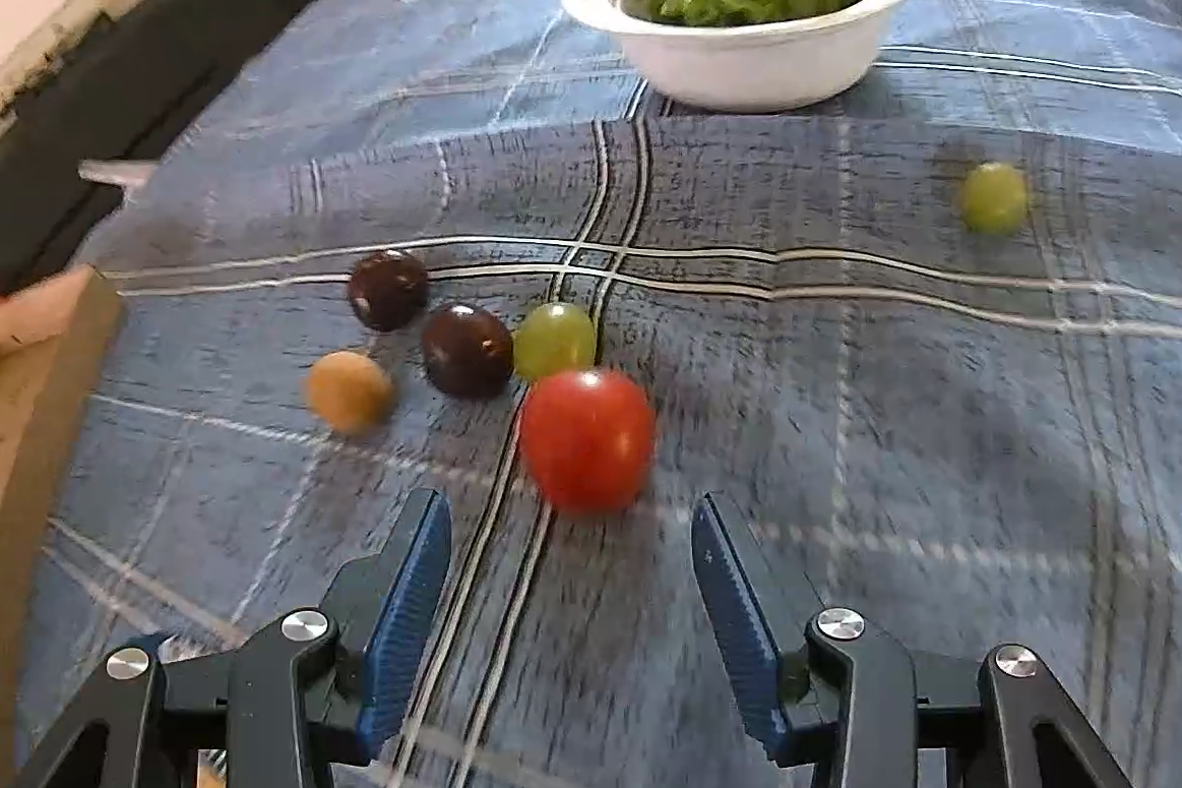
Would you say the red tomato is wider than 1.3cm?

yes

What's the depth of the green grape in this frame? Give it in centimetres.

16.7

closer to camera: the dark sofa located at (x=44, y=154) or the tan fruit?

tan fruit

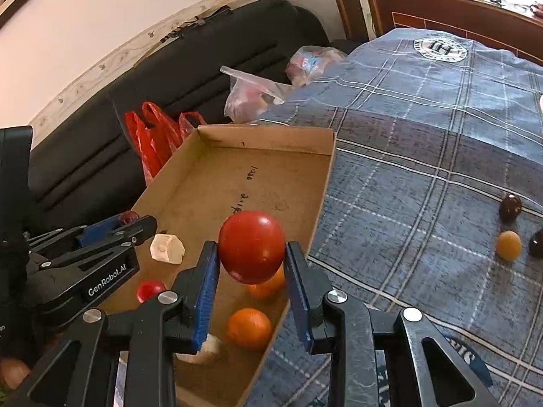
Would you say the large red tomato is wider than 5cm?

no

What's the depth of the pale chunk in this frame? Give it in centimetres.

23.9

closer to camera: the blue plaid cloth or the large red tomato?

large red tomato

